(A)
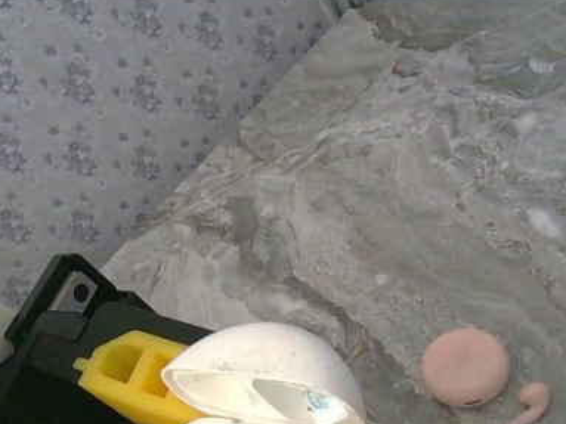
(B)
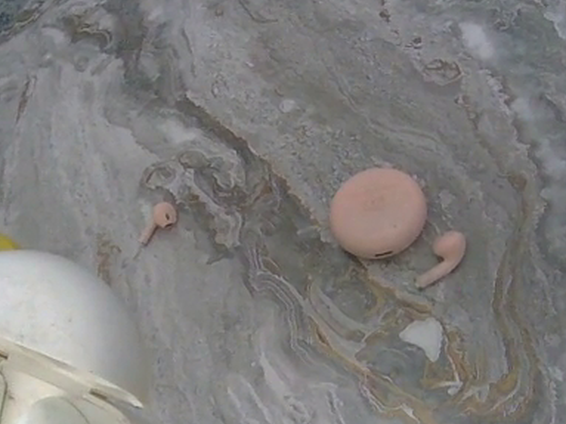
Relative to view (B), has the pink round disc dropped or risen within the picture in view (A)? dropped
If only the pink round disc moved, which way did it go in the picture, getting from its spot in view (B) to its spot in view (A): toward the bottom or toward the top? toward the bottom
